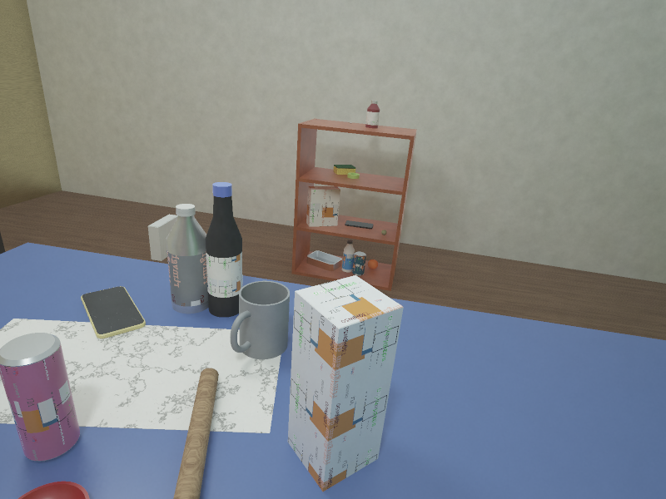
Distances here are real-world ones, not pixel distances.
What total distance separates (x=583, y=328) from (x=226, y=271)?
66.9 centimetres

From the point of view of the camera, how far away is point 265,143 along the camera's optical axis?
278.3 centimetres

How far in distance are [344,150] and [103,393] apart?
7.653ft

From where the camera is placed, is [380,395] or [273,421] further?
[273,421]

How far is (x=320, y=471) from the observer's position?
43.2 cm

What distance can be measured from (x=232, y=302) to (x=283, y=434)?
0.914 ft

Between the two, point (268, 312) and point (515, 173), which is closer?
point (268, 312)

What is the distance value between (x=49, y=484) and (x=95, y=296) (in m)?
0.39

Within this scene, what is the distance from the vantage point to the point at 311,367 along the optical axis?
0.41 m

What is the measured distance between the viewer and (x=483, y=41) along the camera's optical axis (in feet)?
7.50

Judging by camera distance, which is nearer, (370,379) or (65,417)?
(370,379)

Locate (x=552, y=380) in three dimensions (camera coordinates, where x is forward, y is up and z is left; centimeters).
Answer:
(63.4, -20.2, -33.8)

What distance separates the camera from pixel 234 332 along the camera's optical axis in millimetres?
575

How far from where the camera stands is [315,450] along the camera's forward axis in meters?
0.43

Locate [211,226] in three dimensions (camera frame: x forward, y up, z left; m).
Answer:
(0.673, 0.037, 0.200)

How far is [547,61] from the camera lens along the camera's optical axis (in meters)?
2.26

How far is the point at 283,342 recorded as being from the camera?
0.64 metres
